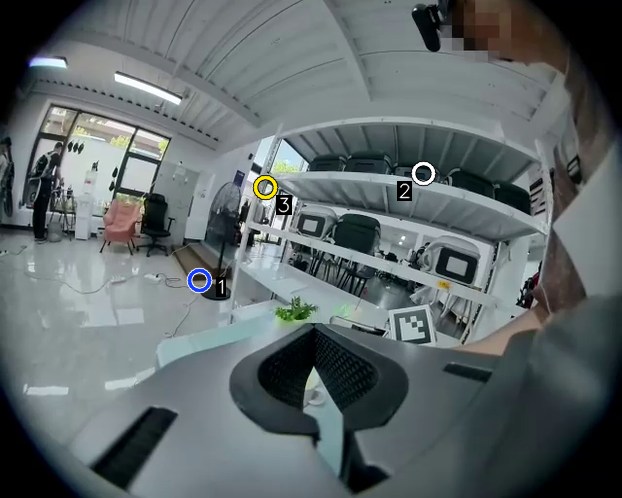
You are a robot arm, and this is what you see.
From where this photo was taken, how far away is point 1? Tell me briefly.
Looks like 6.2 ft.
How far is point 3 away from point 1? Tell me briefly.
~13.6 ft
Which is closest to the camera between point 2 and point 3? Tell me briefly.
Point 2, I think.
